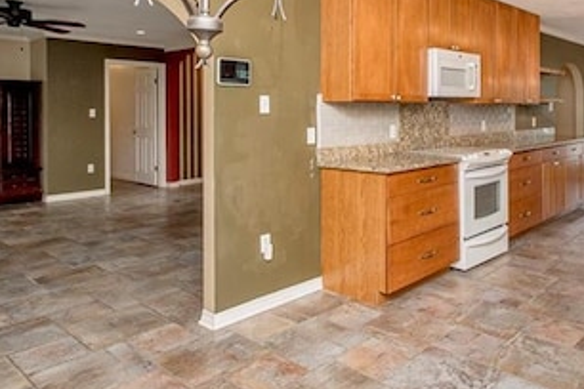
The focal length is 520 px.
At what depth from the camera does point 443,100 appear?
14.8 feet

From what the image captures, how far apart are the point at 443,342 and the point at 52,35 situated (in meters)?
7.14

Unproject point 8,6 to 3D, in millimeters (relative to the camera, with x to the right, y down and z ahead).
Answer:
(-2835, -1964, 5647)

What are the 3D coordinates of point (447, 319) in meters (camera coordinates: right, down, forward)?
(0.98, 0.76, 3.26)

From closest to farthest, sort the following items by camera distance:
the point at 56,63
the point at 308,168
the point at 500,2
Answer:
the point at 308,168 → the point at 500,2 → the point at 56,63

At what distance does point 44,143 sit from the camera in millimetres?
8021

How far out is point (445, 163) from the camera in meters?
3.86

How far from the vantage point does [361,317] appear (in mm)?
3393

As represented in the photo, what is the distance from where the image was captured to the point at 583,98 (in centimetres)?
793

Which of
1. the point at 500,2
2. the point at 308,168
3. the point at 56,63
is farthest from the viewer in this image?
the point at 56,63

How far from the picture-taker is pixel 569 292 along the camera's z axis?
3549mm

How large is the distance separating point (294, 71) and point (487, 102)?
7.36 ft

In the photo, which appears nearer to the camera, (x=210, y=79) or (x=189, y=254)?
(x=210, y=79)

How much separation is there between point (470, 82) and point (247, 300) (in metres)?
2.60

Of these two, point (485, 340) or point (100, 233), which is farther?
point (100, 233)

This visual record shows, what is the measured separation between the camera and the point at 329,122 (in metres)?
3.87

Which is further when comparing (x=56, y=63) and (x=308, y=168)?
(x=56, y=63)

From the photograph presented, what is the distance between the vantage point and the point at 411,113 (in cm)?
464

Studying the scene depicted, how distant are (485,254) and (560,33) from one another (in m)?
4.62

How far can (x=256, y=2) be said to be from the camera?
326 cm

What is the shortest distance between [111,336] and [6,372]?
0.52 metres

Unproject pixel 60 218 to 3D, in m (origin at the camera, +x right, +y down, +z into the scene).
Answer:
(-2.69, 0.21, 6.92)

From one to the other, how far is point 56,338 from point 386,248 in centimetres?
199
